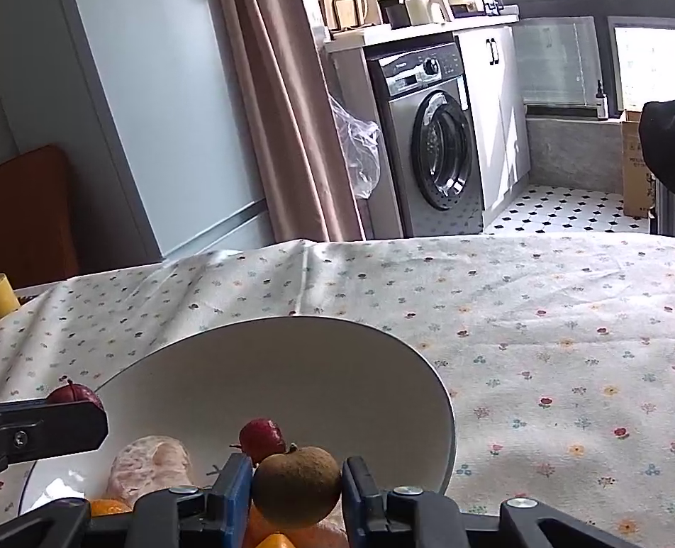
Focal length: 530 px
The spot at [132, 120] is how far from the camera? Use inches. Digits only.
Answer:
37.6
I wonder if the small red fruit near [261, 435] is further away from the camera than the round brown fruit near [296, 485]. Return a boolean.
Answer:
True
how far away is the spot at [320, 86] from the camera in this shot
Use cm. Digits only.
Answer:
124.4
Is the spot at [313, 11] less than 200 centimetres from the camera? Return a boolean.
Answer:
True
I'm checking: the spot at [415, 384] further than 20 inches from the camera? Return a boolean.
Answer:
False
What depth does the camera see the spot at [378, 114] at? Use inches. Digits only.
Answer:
62.0
